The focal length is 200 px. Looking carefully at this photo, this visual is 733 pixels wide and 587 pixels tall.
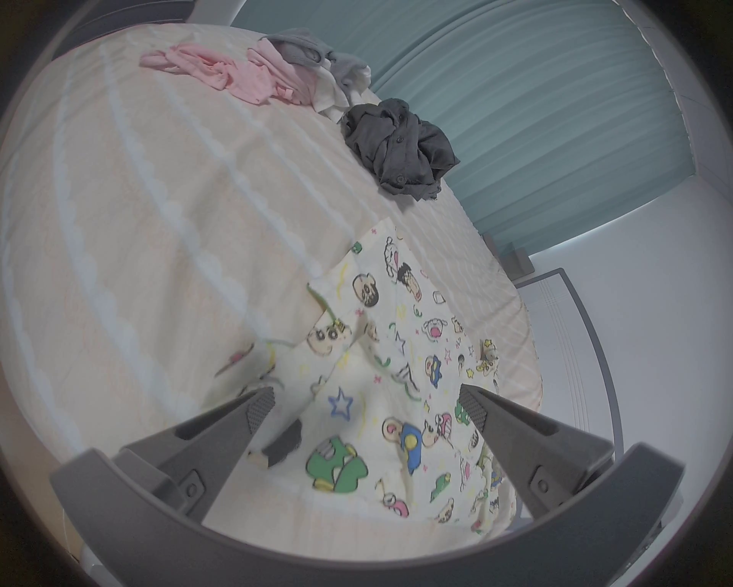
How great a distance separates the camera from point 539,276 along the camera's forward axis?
116.4 centimetres

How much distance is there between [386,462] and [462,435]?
0.20 m

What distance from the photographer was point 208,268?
12.1 centimetres

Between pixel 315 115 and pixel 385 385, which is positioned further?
pixel 315 115

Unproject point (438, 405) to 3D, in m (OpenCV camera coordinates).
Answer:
(0.102, 0.156, 0.247)

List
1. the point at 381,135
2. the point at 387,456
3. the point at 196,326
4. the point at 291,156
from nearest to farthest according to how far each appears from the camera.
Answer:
the point at 196,326
the point at 387,456
the point at 291,156
the point at 381,135

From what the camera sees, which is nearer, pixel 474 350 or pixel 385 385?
pixel 385 385

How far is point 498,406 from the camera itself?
0.196 feet

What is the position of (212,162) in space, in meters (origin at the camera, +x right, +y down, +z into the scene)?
(-0.149, -0.128, 0.140)

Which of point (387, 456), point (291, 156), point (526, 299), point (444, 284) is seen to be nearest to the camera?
point (387, 456)

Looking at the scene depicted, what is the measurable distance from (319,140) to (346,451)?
414 millimetres

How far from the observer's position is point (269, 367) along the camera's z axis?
11.6 cm

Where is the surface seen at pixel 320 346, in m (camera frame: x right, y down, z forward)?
(-0.037, 0.043, 0.156)

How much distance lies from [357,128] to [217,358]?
16.34 inches

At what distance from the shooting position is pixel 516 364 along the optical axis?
54.1 cm

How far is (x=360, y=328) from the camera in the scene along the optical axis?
187 millimetres

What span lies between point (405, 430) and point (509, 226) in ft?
5.61

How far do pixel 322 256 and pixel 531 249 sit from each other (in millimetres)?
1850

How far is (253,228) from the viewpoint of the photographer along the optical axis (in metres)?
0.16

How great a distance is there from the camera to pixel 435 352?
28.4 centimetres

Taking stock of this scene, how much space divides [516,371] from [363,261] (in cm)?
64.7

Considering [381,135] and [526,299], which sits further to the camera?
[526,299]

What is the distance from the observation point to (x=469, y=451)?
259mm
